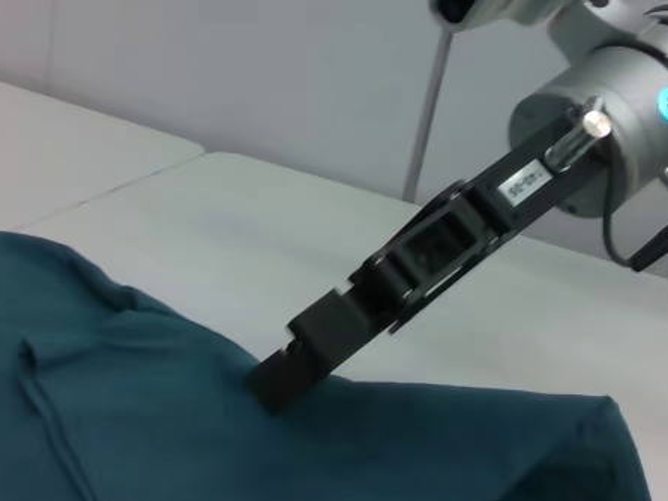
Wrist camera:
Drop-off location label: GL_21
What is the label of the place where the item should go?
The item should go to the location labelled GL_21.
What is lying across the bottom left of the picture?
It is a piece of dark teal fabric.
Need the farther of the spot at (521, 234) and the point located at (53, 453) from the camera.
spot at (521, 234)
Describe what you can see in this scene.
A black gripper on a silver-grey robot arm reaches down from the upper right to a dark teal cloth. The cloth lies rumpled on a white surface, with a pale grey panelled wall behind it.
